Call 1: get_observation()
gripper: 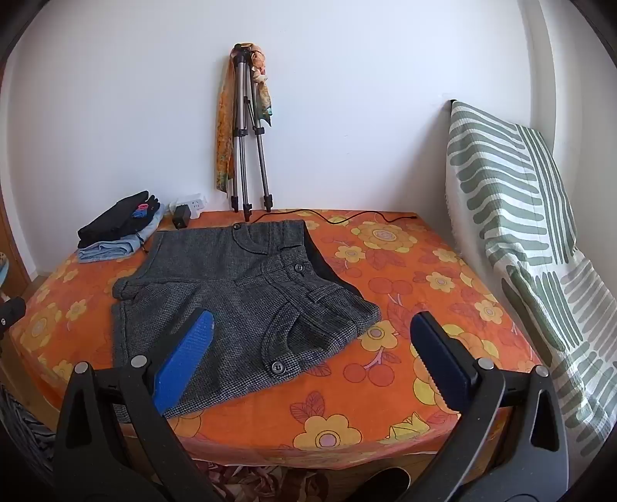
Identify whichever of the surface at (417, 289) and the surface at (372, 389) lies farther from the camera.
The surface at (417, 289).
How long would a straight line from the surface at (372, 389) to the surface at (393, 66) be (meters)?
About 0.769m.
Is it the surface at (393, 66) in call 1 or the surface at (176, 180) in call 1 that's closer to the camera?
The surface at (393, 66) in call 1.
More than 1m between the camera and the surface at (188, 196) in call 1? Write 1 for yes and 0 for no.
0
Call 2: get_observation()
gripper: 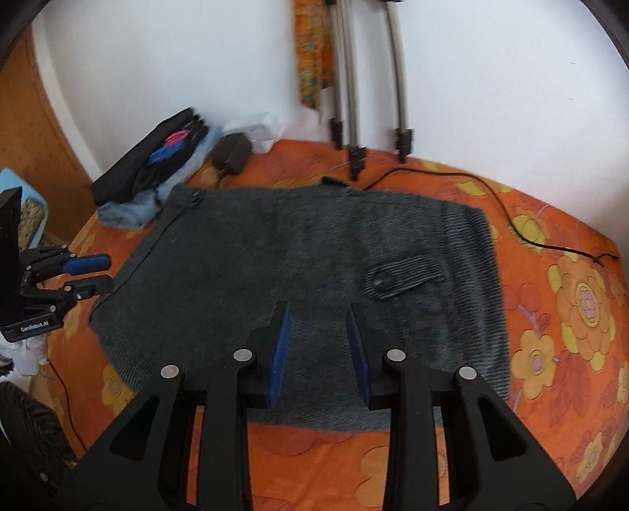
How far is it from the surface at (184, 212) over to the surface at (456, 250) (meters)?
About 0.319m.
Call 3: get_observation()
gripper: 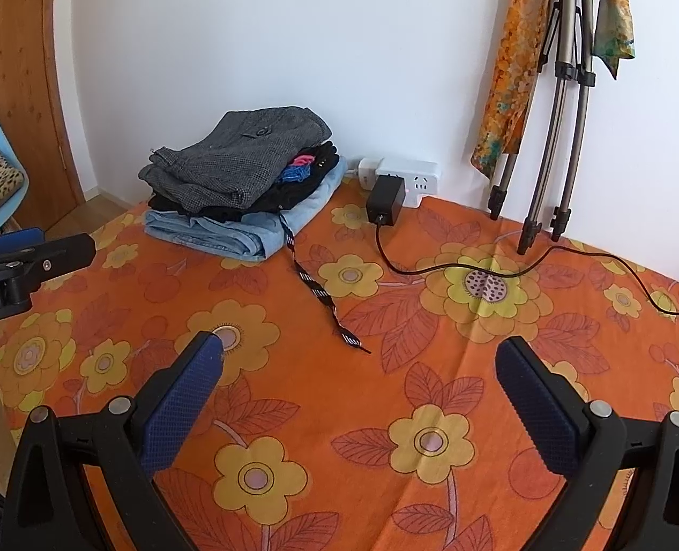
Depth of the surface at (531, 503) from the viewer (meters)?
About 0.169m.
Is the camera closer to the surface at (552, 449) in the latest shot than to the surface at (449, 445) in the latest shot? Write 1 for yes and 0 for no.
1
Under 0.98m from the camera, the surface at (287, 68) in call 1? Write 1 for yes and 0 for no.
1
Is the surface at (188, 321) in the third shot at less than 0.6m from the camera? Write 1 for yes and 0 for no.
1
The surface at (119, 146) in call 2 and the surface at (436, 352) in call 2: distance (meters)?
About 1.170m.
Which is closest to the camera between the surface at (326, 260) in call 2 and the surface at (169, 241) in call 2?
The surface at (326, 260) in call 2.
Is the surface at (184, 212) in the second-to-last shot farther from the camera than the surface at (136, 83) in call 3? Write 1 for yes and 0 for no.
0
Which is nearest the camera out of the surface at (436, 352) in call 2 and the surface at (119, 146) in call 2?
The surface at (436, 352) in call 2.
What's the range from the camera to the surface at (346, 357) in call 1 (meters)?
About 0.287m.
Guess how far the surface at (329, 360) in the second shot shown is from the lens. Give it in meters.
About 0.173m.
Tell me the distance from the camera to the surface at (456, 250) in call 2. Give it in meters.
About 0.196m.
